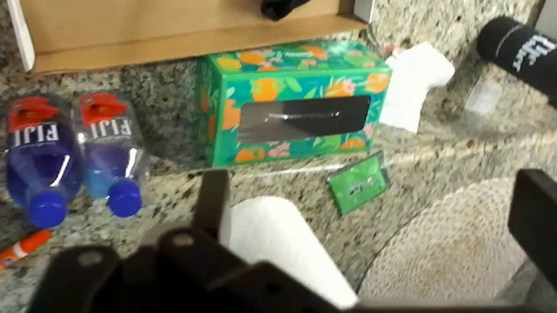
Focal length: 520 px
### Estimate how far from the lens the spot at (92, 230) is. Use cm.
56.3cm or so.

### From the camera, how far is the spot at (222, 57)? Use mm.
I'd say 584mm.

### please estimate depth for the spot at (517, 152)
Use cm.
The camera is 79.9cm from the spot at (517, 152).

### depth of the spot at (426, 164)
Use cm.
Its depth is about 72.8cm.

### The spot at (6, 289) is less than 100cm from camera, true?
yes

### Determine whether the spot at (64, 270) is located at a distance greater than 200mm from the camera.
no

